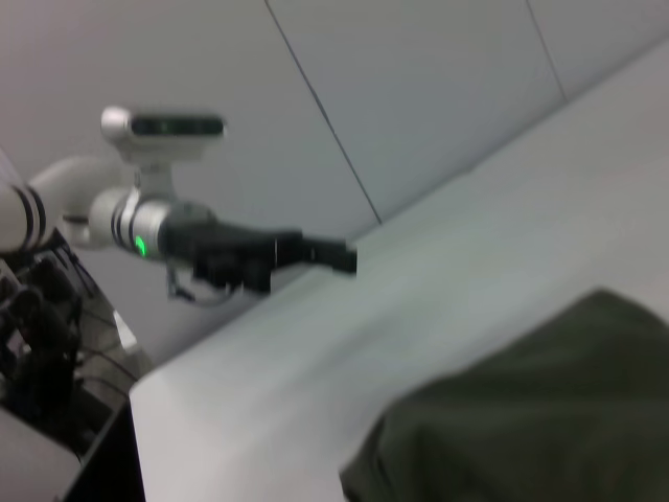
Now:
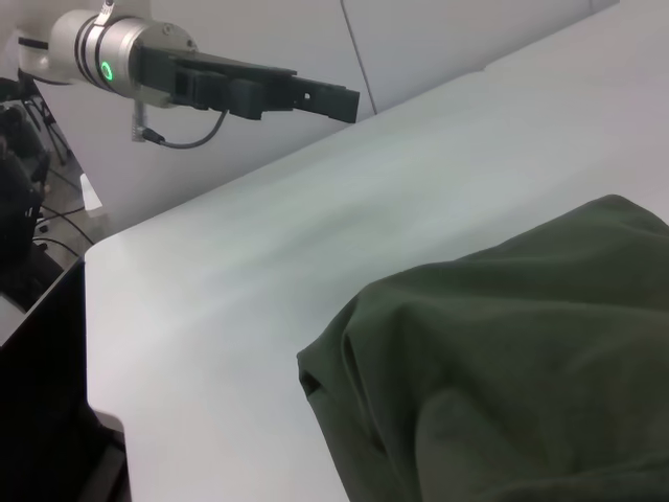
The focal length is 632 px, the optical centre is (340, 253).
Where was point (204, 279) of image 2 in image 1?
[243, 408]
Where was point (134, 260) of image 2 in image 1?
[176, 396]
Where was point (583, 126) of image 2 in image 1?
[567, 218]
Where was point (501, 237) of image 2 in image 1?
[506, 337]
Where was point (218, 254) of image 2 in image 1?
[253, 381]
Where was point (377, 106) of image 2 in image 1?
[381, 213]
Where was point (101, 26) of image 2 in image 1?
[133, 207]
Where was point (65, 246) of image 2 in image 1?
[103, 381]
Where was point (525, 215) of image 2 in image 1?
[525, 313]
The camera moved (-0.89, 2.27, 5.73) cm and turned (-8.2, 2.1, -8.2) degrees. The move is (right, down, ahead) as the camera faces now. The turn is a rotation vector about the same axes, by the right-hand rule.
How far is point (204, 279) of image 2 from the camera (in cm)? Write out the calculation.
Same point in image 1: (243, 408)
Lens distortion: small
Without the rotation = (243, 408) rotated by (8.2, -2.1, 8.2) degrees = (207, 299)
Parallax in y = 299 - 279 = 20 px
Pixels from centre = 299 - 253 = 46 px
Depth = (focal length * move down - pixels from centre * move ahead) / parallax = (632 * 2.27 - 46 * 5.73) / 20 = (1434.64 - 263.58) / 20 = 1171.06 / 20 = 58.6 cm
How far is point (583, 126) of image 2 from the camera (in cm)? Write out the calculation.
Same point in image 1: (567, 218)
Lens distortion: small
Without the rotation = (567, 218) rotated by (8.2, -2.1, 8.2) degrees = (553, 159)
Parallax in y = 159 - 126 = 33 px
Pixels from centre = 159 - 253 = -94 px
Depth = (focal length * move down - pixels from centre * move ahead) / parallax = (632 * 2.27 - (-94) * 5.73) / 33 = (1434.64 - (-538.62)) / 33 = 1973.26 / 33 = 59.8 cm
